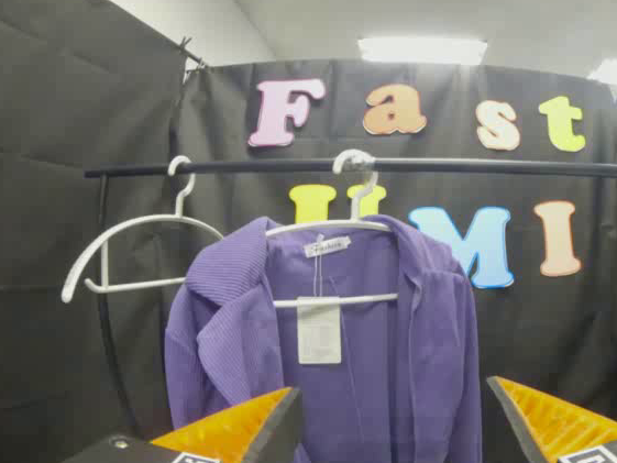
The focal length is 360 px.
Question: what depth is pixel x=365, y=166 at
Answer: Close to 413 millimeters.

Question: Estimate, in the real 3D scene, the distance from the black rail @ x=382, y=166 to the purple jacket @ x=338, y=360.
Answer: Roughly 273 millimeters in a straight line.

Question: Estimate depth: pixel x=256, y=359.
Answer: Approximately 309 millimeters.

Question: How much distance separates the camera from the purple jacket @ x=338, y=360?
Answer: Maybe 398 millimeters.

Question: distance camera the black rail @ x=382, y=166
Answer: 414 millimeters from the camera.

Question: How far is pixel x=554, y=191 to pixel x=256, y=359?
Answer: I get 1243 millimeters.

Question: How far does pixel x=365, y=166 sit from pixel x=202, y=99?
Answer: 1281 millimeters or so.

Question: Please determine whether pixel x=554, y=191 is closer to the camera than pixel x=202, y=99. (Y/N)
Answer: Y

